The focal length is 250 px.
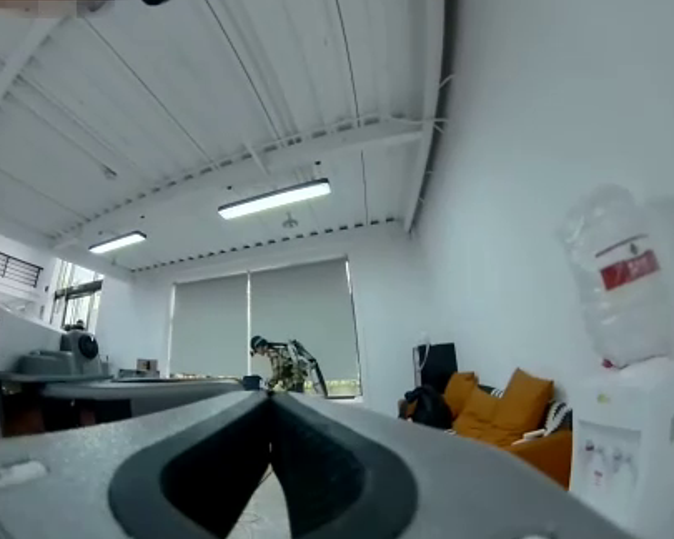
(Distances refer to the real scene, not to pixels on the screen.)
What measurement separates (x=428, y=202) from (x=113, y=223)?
4.105 meters

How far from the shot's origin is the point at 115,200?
7.497 ft

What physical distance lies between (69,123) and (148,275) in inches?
148.19

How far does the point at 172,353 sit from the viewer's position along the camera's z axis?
3.882 m

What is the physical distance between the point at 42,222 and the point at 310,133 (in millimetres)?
4128

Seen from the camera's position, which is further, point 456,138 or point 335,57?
point 456,138

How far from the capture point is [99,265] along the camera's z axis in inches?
132.65

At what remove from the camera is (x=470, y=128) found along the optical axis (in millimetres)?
1655

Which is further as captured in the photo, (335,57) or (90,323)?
(90,323)

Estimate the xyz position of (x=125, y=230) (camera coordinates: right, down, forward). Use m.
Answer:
(-3.100, -0.596, 2.846)

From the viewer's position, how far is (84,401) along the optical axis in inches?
2.68

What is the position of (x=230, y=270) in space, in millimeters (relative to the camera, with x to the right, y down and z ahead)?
(-1904, 19, 4223)

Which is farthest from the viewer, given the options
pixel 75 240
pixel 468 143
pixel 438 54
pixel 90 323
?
pixel 90 323

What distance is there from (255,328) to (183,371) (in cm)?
162.5

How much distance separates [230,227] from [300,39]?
2.717m

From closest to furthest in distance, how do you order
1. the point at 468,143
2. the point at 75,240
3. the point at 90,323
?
1. the point at 468,143
2. the point at 75,240
3. the point at 90,323

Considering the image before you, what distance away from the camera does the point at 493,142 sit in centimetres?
142.2

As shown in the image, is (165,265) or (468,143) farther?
(165,265)

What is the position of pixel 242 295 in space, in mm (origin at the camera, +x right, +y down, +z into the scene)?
(-1649, 466, 4163)

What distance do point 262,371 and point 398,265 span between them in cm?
270.9

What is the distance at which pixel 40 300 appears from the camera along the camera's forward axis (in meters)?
3.932

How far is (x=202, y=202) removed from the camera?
2.747 meters

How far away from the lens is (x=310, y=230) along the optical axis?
4.026 m
